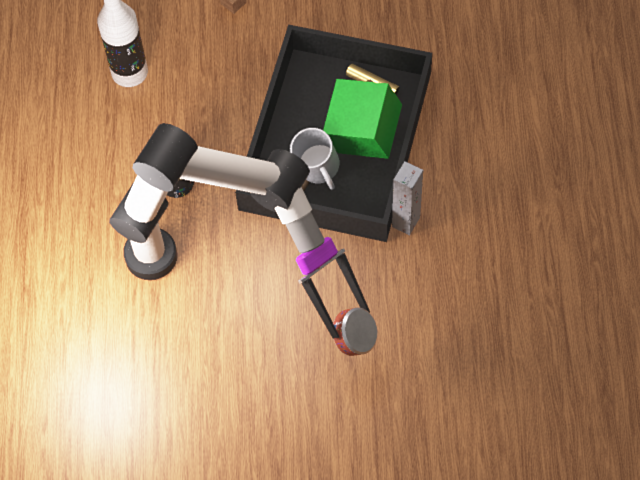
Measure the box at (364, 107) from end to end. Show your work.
Physical span ≈ 14.7 cm
Edge pixels: (353, 154), (371, 82)
Span in pixels = √((371 − 353)² + (154 − 82)²) = 74 px
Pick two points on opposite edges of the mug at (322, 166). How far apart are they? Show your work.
Physical span ≈ 12.9 cm
Edge pixels: (302, 130), (334, 187)
Span in pixels = √((334 − 302)² + (187 − 130)²) = 65 px
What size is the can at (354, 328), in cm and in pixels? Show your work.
Physical span ≈ 8.2 cm
Edge pixels: (354, 308), (356, 354)
Span in pixels = √((356 − 354)² + (354 − 308)²) = 46 px
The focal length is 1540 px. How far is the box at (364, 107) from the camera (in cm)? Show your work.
Depth = focal length × physical span ÷ span in pixels = 1540 × 14.7 ÷ 74 = 305.9 cm
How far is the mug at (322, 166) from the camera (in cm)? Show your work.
Depth = focal length × physical span ÷ span in pixels = 1540 × 12.9 ÷ 65 = 305.6 cm
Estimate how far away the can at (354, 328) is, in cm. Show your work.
Depth = focal length × physical span ÷ span in pixels = 1540 × 8.2 ÷ 46 = 274.5 cm
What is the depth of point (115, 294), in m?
2.956
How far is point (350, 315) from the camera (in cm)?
276.0
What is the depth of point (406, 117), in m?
3.114
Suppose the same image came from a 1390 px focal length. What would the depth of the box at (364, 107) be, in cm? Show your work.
Depth = focal length × physical span ÷ span in pixels = 1390 × 14.7 ÷ 74 = 276.1 cm
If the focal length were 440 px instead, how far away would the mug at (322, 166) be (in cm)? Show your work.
Depth = focal length × physical span ÷ span in pixels = 440 × 12.9 ÷ 65 = 87.3 cm
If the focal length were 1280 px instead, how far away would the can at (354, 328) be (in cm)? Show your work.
Depth = focal length × physical span ÷ span in pixels = 1280 × 8.2 ÷ 46 = 228.2 cm
